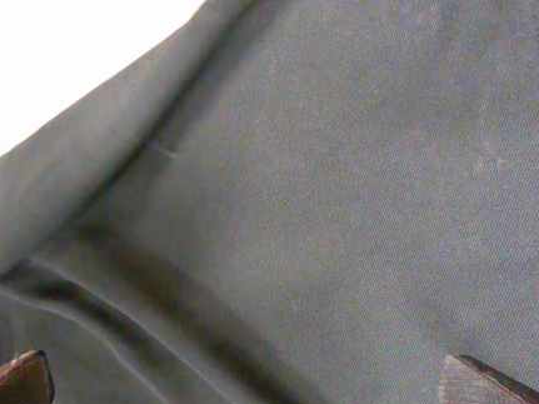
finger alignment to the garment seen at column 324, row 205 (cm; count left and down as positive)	-3.0, -0.5
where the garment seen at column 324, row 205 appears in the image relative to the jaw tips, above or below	above
